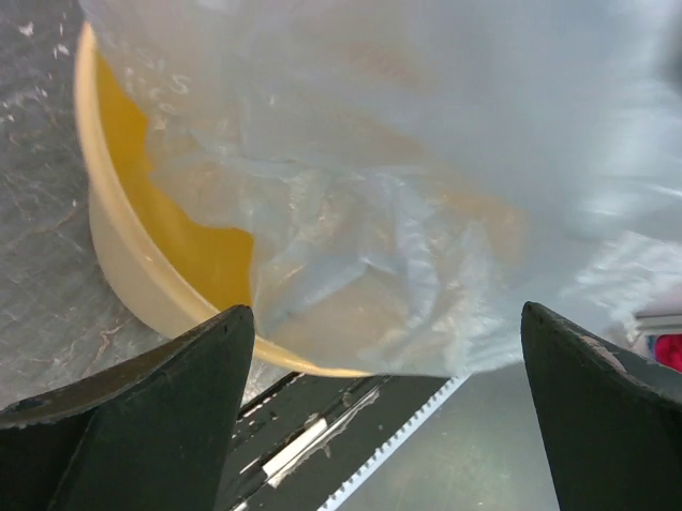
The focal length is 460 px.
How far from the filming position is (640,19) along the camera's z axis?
0.471 feet

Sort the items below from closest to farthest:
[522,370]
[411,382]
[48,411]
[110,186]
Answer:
[48,411] → [110,186] → [411,382] → [522,370]

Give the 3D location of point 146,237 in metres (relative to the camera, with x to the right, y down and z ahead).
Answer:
(-0.070, -0.007, 0.177)

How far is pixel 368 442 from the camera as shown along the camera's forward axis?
46.5 centimetres

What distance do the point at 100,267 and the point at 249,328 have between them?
0.913ft

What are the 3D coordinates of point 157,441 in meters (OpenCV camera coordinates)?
(-0.034, 0.035, 0.091)

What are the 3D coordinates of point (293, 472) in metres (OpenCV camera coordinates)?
(-0.042, 0.197, 0.423)

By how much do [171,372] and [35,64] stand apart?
1.289 feet

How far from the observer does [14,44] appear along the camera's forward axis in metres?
0.382

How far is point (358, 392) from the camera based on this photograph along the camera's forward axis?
0.472 metres

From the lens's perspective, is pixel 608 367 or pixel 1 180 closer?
pixel 608 367

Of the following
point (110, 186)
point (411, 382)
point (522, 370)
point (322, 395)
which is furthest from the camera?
point (522, 370)

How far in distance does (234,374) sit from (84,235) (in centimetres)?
30.3

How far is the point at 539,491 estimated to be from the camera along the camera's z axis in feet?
1.873

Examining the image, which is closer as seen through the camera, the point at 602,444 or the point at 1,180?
the point at 602,444

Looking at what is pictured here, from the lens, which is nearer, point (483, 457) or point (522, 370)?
point (483, 457)

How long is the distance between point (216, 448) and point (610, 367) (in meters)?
0.095

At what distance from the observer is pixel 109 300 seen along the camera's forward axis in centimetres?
38.3

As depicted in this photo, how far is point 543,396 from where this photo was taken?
12.1 centimetres

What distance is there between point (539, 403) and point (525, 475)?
0.533 m

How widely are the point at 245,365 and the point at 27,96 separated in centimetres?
35.2

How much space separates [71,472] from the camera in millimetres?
68

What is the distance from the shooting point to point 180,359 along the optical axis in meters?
0.102
